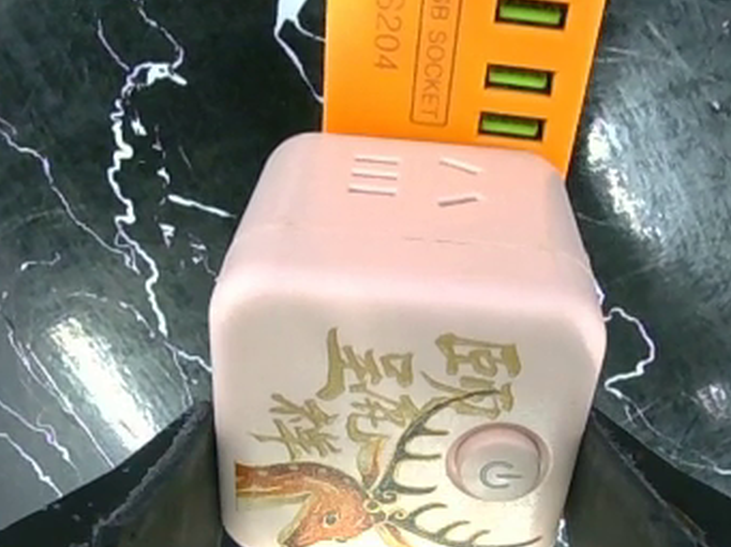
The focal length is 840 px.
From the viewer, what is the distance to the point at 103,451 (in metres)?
0.268

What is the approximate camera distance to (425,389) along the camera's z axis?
122 mm

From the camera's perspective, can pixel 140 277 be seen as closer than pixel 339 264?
No

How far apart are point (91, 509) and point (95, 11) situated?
0.511ft

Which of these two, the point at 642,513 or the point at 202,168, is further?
the point at 202,168

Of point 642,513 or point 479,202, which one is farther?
point 479,202

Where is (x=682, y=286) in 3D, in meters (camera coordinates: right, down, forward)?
(0.086, 0.004, 0.222)

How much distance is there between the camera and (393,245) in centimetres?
12.6

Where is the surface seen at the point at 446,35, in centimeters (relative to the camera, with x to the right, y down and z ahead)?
(1.6, -4.5, 16.3)

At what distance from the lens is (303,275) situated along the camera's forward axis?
0.120 metres

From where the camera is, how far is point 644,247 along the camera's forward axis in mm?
220

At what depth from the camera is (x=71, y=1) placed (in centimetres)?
21.7

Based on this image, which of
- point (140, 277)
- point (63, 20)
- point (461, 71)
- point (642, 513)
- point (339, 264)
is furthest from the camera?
point (140, 277)

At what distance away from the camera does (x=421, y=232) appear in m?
0.130

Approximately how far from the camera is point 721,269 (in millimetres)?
219

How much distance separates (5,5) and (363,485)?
0.534ft

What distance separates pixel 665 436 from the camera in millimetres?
240

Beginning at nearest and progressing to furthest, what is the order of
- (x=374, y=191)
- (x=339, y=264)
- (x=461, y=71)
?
(x=339, y=264) → (x=374, y=191) → (x=461, y=71)

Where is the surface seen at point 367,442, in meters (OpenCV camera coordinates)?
(0.000, 0.026, 0.126)

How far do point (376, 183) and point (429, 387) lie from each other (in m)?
0.039

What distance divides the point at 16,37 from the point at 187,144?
0.051 meters

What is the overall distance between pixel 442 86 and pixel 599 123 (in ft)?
0.199

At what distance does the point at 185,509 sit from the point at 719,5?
0.165 meters
